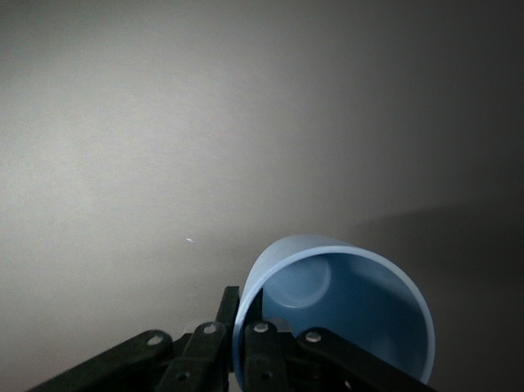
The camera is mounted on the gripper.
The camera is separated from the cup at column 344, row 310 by 19.4 cm.
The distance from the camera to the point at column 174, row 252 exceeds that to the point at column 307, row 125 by 9.4 cm.
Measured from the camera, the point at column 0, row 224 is 52.1 cm away.
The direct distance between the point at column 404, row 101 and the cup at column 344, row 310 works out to 19.1 cm.
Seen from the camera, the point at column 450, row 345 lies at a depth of 31.0 cm.
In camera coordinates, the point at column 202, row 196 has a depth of 37.3 cm.
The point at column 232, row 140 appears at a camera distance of 34.4 cm.
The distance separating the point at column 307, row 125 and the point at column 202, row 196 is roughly 14.8 cm.
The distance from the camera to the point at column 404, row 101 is 27.7 cm.
